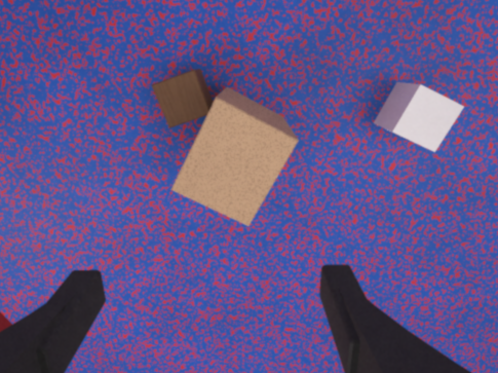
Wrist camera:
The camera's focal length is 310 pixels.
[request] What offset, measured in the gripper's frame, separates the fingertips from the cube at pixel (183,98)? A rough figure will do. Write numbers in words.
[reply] left: four centimetres, up: four centimetres and forward: sixteen centimetres
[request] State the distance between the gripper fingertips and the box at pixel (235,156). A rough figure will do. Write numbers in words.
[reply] ten centimetres
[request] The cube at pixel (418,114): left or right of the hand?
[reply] right
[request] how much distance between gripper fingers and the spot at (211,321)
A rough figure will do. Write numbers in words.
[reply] twenty-eight centimetres
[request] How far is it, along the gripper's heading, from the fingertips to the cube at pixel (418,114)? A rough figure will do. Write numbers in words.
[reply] fifteen centimetres
